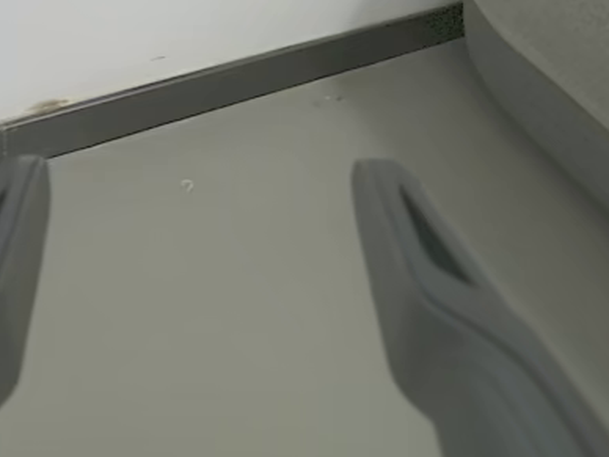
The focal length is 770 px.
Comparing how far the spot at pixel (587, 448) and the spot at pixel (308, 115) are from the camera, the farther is the spot at pixel (308, 115).
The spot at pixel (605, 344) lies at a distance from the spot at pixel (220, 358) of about 10.2 inches.
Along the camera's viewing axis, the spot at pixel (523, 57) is 22.4 inches out.
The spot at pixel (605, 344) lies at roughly 21.9 inches from the camera.
